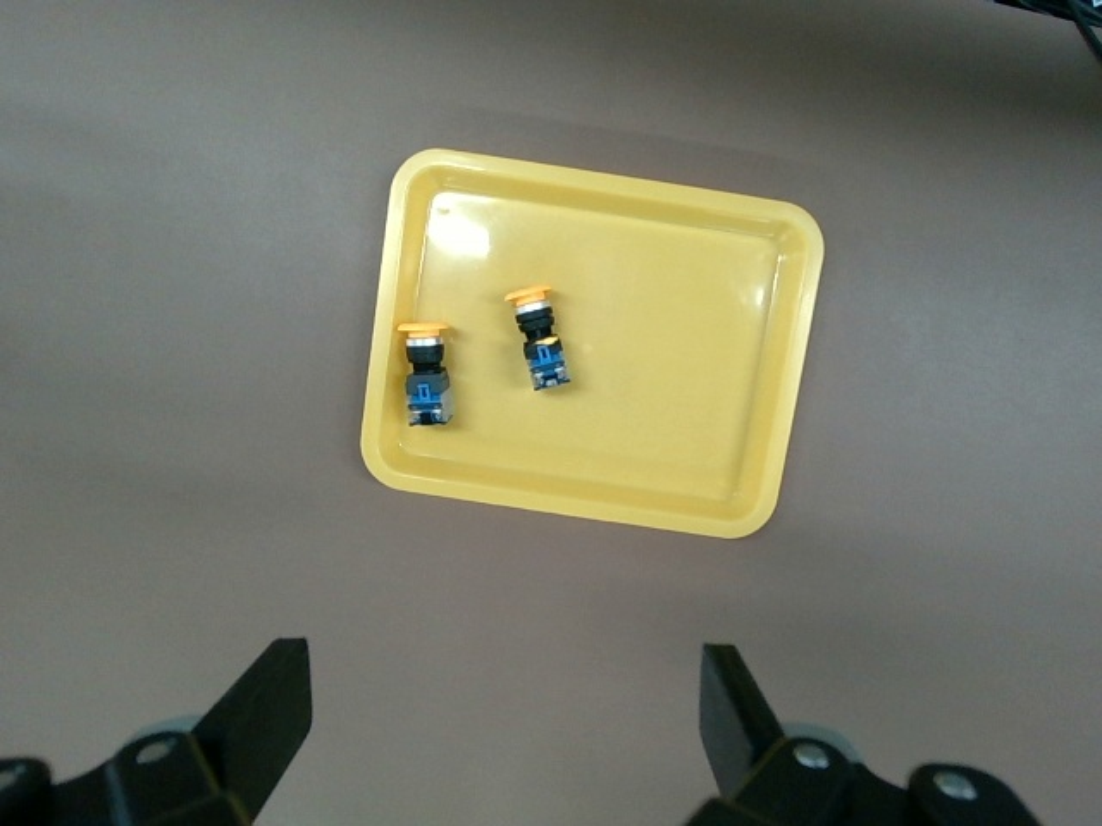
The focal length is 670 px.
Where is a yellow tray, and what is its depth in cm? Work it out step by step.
Pixel: (682, 296)
Endpoints: (376, 312), (798, 376)
Size in pixels = √((798 − 376)² + (376 − 312)²) = 427 px
Real size ≈ 33.5 cm
Distance from the camera = focal length × real size / size in pixels = 670 × 33.5 / 427 = 52.6 cm
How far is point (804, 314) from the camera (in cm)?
52.0
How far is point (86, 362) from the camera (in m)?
0.550
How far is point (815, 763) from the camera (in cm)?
10.2
